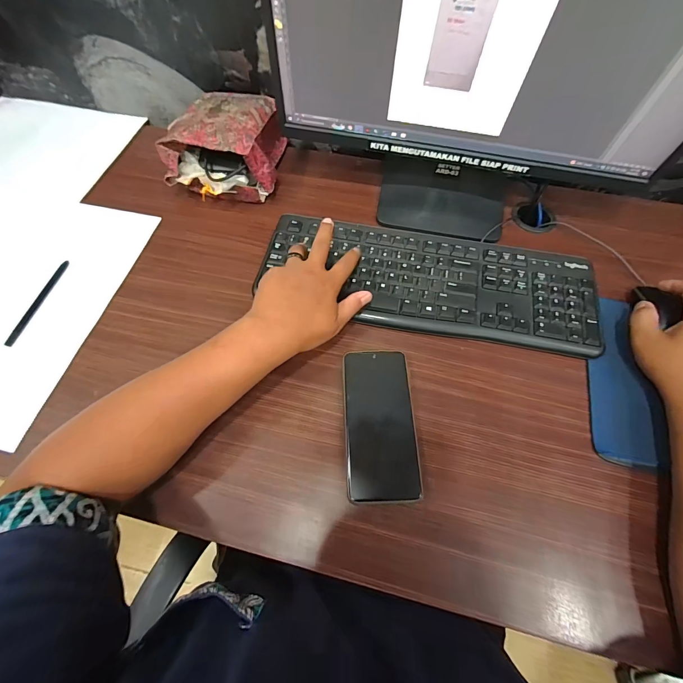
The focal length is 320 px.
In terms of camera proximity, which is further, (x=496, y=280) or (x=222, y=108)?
(x=222, y=108)

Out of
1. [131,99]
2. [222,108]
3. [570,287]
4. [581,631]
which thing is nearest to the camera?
[581,631]

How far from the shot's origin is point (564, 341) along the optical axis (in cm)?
39.3

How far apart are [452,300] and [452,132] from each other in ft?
0.73

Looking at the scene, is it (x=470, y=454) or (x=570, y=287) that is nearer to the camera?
(x=470, y=454)

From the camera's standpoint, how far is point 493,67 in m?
0.35

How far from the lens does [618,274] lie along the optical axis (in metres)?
0.45

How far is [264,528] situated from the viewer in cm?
32.3

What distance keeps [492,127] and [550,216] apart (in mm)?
187

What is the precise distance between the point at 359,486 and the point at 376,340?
0.17m

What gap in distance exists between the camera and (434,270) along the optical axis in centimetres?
43.3

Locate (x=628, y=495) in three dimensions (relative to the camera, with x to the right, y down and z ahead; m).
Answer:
(0.295, 0.159, 0.333)

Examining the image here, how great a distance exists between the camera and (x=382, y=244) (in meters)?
0.46

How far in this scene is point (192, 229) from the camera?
501mm

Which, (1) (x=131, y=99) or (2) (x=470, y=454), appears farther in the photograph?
(1) (x=131, y=99)

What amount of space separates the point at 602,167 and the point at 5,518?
0.69 meters

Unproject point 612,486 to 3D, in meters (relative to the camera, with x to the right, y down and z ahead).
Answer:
(0.281, 0.150, 0.336)

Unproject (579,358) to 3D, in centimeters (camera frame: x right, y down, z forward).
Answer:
(29.0, 2.0, 39.5)

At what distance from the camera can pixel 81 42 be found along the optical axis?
52.8cm

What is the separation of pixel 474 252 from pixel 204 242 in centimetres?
39.6

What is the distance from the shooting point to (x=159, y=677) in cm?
19.6

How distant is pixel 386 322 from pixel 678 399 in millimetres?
316

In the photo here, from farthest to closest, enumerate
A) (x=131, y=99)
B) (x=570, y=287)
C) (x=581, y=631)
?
1. (x=131, y=99)
2. (x=570, y=287)
3. (x=581, y=631)
